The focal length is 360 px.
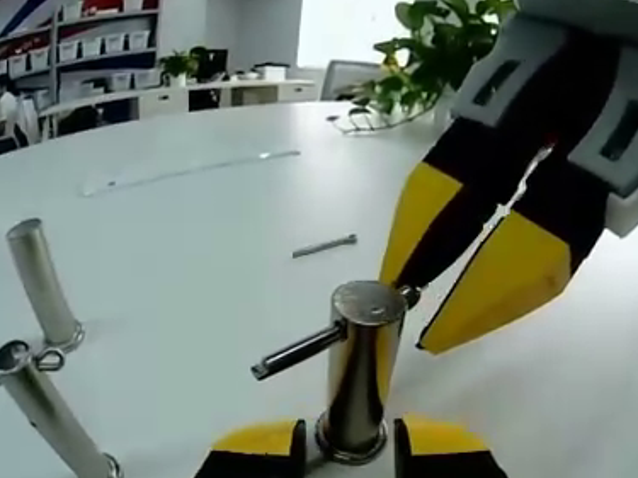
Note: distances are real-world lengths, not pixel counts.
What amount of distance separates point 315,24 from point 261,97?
50.87 inches

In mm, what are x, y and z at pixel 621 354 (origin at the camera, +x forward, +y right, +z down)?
(149, 179, 66)

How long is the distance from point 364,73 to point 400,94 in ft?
5.047

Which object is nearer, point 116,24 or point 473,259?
point 473,259

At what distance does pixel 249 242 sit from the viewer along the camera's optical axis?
0.823ft

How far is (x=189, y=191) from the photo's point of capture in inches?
13.51

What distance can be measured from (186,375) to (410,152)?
0.494 metres

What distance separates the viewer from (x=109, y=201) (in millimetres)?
318

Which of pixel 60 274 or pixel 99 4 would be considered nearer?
pixel 60 274

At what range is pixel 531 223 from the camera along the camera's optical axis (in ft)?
0.271

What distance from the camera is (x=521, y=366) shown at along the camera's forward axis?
14.9 cm

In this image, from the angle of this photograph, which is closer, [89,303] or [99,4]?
[89,303]

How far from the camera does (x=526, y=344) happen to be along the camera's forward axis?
6.44 inches

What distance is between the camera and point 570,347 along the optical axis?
15.9 cm

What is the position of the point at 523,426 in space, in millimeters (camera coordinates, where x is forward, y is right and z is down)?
(118, 84, 77)

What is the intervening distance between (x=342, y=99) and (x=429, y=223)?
77.08 inches

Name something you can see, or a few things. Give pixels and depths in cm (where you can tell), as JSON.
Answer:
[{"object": "pin", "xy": [363, 341], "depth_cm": 8.4}, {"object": "cotter", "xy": [291, 351]}]

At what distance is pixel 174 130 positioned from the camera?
2.212 feet
